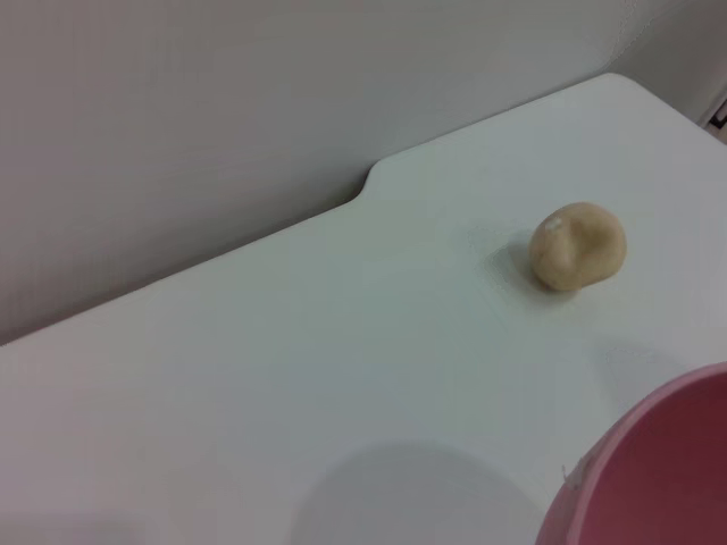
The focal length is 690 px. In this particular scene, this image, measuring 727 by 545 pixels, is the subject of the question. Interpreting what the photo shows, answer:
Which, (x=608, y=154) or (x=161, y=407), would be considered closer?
(x=161, y=407)

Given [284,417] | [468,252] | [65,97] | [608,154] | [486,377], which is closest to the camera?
[65,97]

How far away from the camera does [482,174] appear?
0.538 m

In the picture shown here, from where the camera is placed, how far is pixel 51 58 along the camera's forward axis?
27.2 centimetres

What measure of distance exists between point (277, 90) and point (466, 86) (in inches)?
8.10

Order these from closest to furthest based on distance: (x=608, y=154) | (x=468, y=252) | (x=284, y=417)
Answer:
(x=284, y=417), (x=468, y=252), (x=608, y=154)

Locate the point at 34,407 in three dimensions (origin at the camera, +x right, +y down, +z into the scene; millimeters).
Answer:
(-142, 59, 310)

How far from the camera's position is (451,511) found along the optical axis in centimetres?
33.3

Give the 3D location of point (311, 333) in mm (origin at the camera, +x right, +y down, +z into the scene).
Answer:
(-24, 32, 383)

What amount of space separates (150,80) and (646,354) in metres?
0.340

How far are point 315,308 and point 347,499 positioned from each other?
11.4cm

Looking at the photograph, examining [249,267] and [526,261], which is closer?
[249,267]

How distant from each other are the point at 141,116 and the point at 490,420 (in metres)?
0.236

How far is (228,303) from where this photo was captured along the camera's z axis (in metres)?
0.381

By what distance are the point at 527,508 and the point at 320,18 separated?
27.1 centimetres

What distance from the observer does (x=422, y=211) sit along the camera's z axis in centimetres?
48.4

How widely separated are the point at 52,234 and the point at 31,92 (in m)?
0.082

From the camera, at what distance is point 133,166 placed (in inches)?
13.48

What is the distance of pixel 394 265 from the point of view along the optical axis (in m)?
0.439

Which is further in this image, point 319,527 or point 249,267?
point 249,267

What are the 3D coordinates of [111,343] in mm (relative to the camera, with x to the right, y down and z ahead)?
(-120, 34, 343)

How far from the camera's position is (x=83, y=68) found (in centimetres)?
28.5

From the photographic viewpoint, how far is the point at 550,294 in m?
0.463
